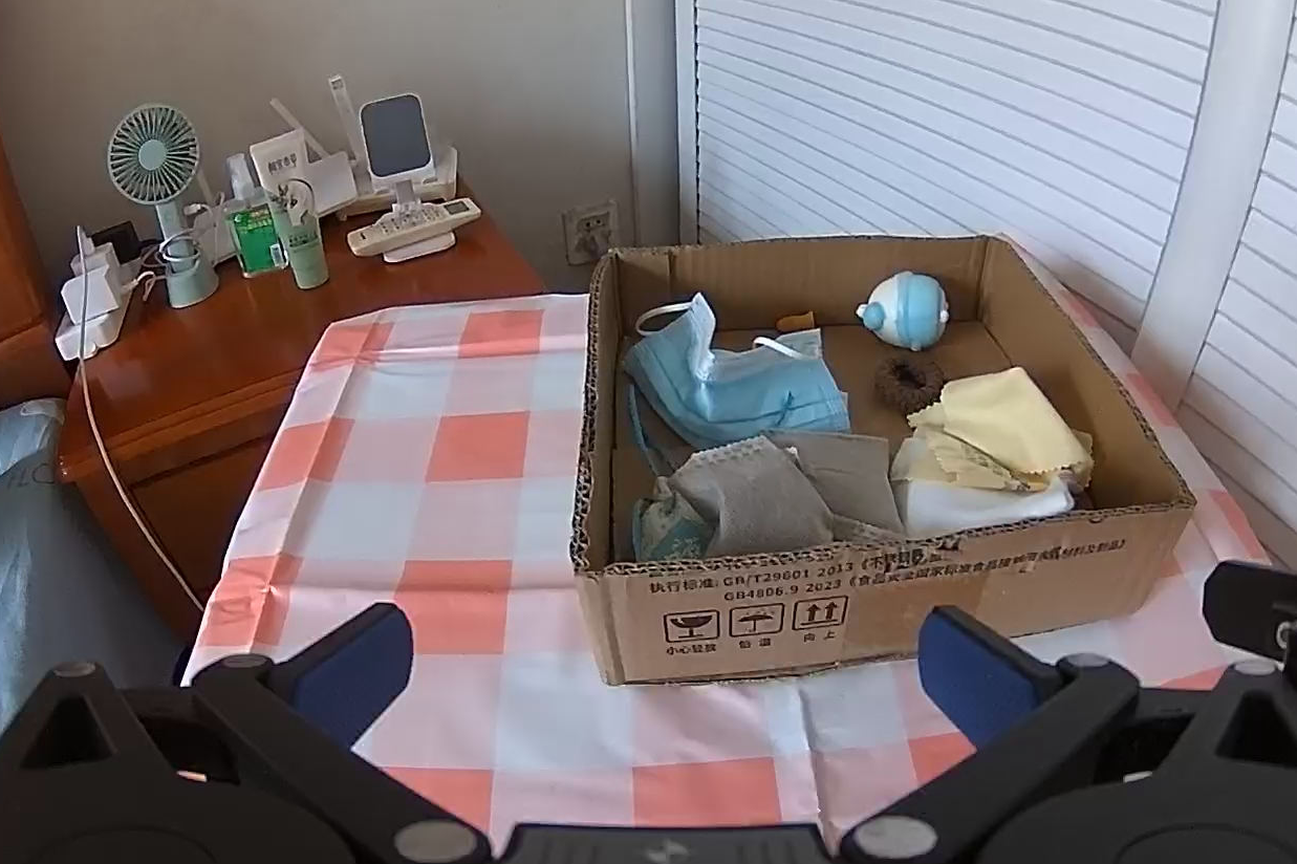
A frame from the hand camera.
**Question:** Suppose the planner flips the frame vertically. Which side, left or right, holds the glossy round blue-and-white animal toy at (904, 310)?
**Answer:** right

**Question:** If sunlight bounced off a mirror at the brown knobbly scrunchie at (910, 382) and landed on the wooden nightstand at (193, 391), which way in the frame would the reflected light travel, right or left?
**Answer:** left

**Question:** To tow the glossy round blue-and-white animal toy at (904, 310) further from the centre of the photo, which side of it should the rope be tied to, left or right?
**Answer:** right

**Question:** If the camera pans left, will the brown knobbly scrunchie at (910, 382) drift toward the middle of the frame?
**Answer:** no

